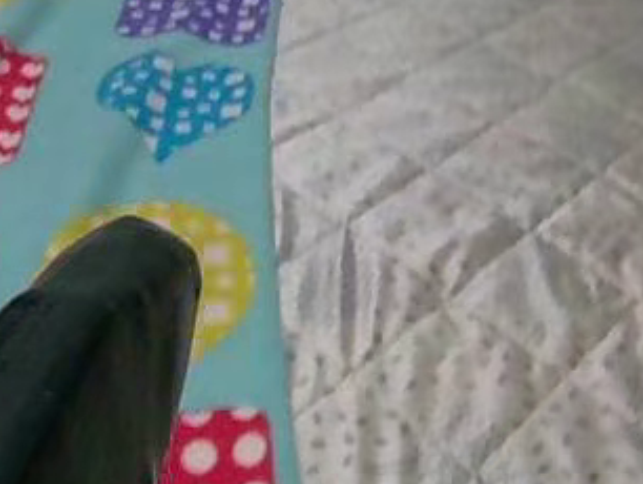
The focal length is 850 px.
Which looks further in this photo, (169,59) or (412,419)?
(169,59)

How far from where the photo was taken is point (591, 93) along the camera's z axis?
0.756m

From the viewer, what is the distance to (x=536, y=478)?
1.563ft

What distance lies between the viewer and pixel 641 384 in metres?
0.528

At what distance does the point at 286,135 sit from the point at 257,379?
0.759 feet

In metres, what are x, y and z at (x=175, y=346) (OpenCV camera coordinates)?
(-0.016, 0.011, 0.096)

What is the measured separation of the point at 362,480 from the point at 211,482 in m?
0.081

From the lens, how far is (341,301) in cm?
55.9

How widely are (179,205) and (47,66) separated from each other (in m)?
0.191

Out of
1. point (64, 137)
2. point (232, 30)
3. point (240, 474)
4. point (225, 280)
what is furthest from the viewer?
point (232, 30)

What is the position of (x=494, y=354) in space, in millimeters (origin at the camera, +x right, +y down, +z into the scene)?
(111, 72, 538)

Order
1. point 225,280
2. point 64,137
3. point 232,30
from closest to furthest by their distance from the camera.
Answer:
1. point 225,280
2. point 64,137
3. point 232,30

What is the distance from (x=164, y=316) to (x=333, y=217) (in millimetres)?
525

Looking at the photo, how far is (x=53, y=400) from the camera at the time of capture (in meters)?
0.067

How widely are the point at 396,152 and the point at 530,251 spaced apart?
13.6 centimetres

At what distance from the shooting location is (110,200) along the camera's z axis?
601mm

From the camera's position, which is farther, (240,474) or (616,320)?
(616,320)

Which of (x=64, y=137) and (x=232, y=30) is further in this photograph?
(x=232, y=30)

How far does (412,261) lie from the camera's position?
23.20 inches

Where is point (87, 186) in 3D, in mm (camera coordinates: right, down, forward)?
(-160, -38, 610)

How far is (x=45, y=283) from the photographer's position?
83 mm

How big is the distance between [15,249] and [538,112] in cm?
43.0

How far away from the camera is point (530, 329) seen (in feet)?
1.823
